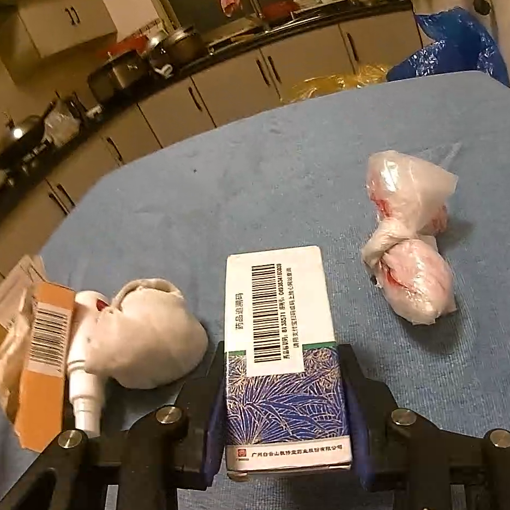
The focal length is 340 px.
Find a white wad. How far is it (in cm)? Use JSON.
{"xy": [152, 336], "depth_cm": 16.0}
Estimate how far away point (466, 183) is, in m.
0.212
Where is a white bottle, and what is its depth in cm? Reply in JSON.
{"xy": [87, 379], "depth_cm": 15.9}
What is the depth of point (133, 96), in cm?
147.8
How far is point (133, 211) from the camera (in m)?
0.384
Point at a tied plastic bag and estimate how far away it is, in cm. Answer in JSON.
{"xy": [408, 238], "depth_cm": 15.2}
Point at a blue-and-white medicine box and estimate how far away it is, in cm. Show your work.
Pixel: (283, 325)
Endpoints: (225, 365), (338, 354)
Apparent size = sqrt((338 - 225)**2 + (365 - 354)**2) = 114 px
Actual size ~ 3.4 cm
Distance from the camera = focal length * actual size / apparent size = 340 * 3.4 / 114 = 10.1 cm
